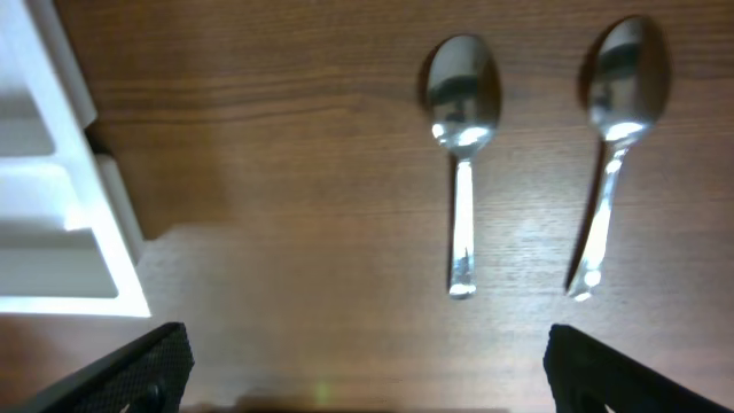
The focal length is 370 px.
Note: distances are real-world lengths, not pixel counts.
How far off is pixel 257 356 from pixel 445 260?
7.83 inches

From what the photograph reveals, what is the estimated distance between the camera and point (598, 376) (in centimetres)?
7.4

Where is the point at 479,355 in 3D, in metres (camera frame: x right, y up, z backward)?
(0.100, -0.130, -0.320)

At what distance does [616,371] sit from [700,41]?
0.219 m

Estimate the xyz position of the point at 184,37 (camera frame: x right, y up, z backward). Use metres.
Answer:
(-0.106, 0.099, -0.217)

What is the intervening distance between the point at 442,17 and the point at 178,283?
0.921 ft

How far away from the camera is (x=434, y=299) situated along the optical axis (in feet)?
0.968

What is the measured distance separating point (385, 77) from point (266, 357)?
27.0 cm

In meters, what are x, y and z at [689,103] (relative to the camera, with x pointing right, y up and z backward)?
(0.188, 0.058, -0.212)

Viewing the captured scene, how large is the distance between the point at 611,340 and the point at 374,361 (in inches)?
7.80

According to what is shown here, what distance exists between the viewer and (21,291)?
0.856 feet

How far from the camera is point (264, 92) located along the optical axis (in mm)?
229

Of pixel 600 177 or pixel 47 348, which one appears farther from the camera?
pixel 47 348

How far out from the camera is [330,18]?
20.7cm

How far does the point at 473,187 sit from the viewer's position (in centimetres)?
24.7

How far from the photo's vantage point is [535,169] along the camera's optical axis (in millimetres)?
237

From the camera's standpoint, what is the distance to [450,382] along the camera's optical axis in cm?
33.9

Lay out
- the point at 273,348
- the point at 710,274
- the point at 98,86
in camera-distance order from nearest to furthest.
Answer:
the point at 98,86 → the point at 710,274 → the point at 273,348

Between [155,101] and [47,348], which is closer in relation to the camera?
[155,101]

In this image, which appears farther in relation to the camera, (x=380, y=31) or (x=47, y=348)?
(x=47, y=348)

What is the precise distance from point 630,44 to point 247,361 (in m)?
0.376

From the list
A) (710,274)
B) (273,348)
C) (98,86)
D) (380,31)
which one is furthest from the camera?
(273,348)

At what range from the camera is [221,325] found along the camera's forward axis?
328mm
